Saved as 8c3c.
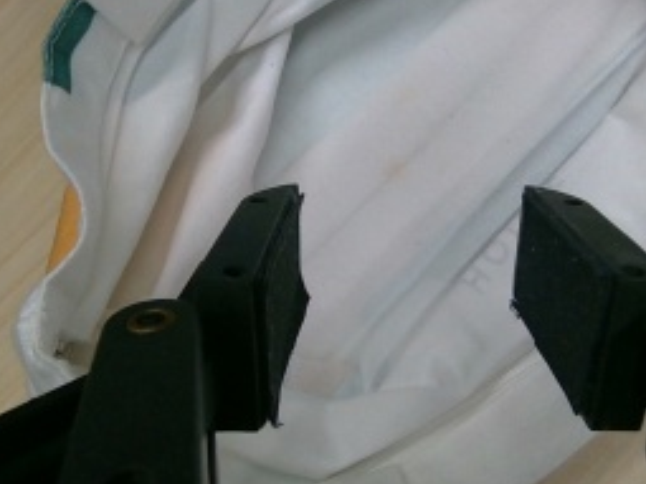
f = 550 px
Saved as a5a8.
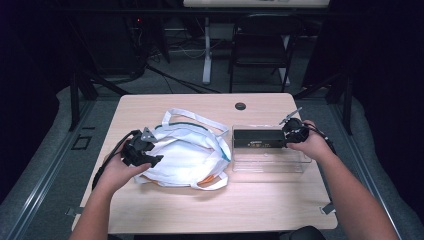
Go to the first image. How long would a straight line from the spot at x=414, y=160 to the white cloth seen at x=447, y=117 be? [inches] 1 inch
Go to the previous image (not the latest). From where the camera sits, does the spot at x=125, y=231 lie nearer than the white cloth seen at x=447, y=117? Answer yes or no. Yes
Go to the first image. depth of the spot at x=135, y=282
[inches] 8 inches
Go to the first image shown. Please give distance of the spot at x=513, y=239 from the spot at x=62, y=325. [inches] 5 inches
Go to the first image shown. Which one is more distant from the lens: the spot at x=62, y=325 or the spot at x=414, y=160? The spot at x=414, y=160
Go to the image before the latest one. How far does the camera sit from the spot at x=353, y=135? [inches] 9 inches
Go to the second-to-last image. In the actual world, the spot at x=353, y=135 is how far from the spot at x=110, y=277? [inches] 4 inches
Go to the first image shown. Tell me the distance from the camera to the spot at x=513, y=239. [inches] 7 inches
